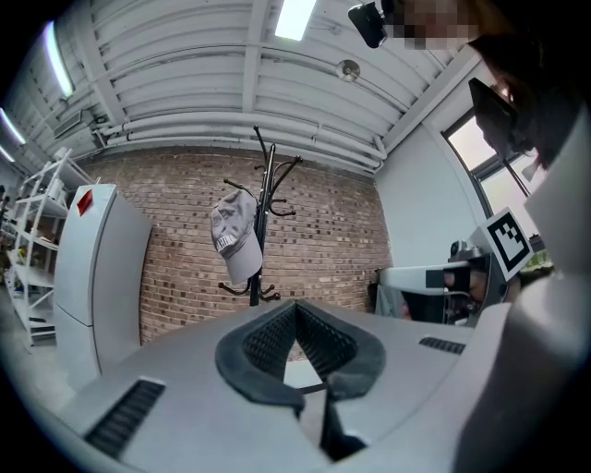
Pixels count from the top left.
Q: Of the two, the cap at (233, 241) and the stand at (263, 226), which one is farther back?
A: The stand
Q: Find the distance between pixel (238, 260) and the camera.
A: About 14.0 inches
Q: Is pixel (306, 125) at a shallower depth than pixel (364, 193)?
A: Yes
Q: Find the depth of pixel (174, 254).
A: About 36.7 inches
